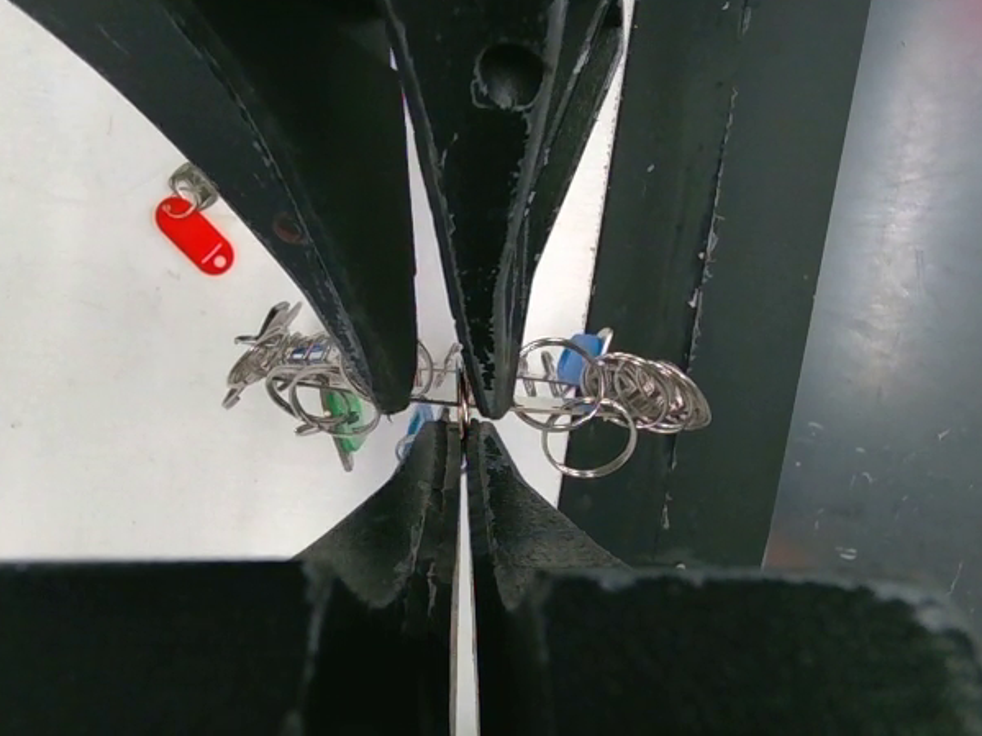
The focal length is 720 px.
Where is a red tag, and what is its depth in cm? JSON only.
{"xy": [181, 220], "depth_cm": 37.8}
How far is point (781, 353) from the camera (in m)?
0.401
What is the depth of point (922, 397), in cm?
41.0
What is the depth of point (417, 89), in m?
0.085
